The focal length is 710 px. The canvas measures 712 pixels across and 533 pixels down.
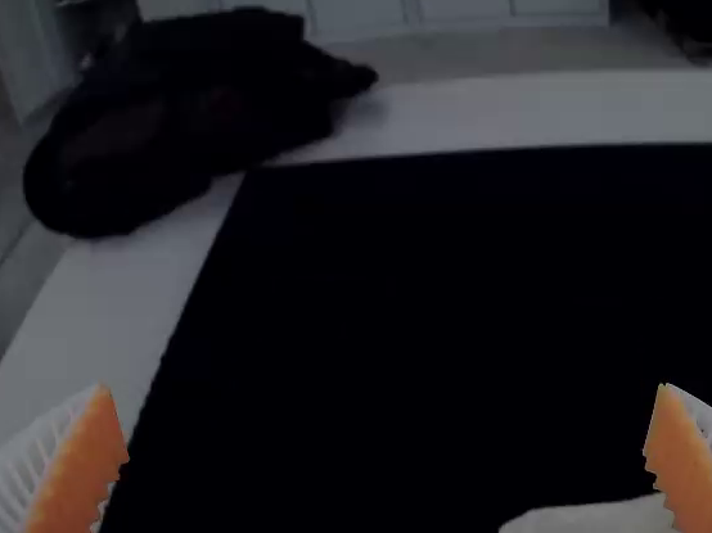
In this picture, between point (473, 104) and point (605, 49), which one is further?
point (605, 49)

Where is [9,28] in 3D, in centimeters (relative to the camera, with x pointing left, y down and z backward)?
(185.0, -126.7, -307.4)

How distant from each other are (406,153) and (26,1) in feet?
10.45

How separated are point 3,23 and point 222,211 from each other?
10.210 ft

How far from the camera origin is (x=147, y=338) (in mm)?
598

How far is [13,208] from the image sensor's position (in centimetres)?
275.4

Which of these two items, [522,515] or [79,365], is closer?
[522,515]

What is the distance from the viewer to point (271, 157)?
2.750 feet

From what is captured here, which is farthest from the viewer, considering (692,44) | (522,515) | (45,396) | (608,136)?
(692,44)

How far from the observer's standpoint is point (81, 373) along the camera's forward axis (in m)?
0.58

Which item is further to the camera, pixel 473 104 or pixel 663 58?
pixel 663 58

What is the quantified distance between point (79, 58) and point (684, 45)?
3165mm

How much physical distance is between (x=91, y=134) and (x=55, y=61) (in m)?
3.14

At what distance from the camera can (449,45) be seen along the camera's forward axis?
3.19m

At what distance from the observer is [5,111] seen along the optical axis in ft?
11.53

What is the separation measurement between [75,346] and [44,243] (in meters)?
2.09

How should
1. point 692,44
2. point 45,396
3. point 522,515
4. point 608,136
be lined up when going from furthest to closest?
point 692,44 > point 608,136 > point 45,396 > point 522,515

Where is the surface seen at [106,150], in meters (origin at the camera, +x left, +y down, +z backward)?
(0.272, -0.127, -0.713)

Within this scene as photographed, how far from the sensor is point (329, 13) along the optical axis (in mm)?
3347

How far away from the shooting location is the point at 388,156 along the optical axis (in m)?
0.78

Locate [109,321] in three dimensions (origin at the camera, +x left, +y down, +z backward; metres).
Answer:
(0.233, 0.050, -0.629)

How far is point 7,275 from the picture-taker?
92.50 inches

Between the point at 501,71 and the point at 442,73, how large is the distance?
0.827 feet
